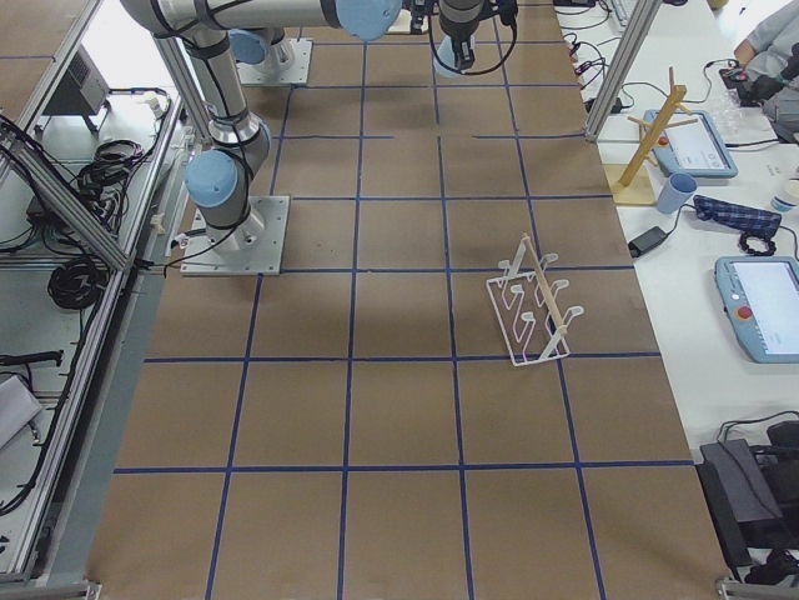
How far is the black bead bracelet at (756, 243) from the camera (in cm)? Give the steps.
Endpoints: (738, 243), (773, 243)
Real span: about 9.5 cm
Span in the image = 773 - 738 = 35 px
Focal length: about 460 px
Distance from the camera = focal length * real span / span in the image = 460 * 9.5 / 35 = 124.9 cm
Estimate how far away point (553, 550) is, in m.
0.87
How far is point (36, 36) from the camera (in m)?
1.65
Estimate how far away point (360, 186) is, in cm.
132.1
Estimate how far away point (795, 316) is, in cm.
116.4
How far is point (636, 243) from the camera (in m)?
1.28
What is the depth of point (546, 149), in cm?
139.3
